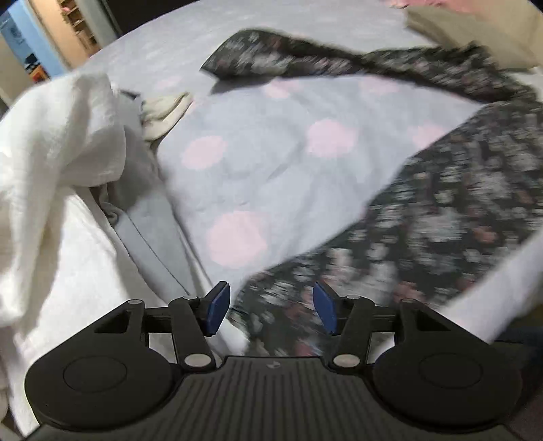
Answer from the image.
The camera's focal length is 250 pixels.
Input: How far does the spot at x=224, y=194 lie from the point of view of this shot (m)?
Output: approx. 0.293 meters
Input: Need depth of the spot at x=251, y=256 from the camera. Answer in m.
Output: approx. 0.259 meters
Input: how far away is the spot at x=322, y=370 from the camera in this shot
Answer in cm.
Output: approx. 5.7 centimeters
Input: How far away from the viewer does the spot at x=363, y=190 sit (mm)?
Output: approx. 275 millimeters
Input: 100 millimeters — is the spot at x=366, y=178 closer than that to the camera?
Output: nope
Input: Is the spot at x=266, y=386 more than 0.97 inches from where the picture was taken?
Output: yep
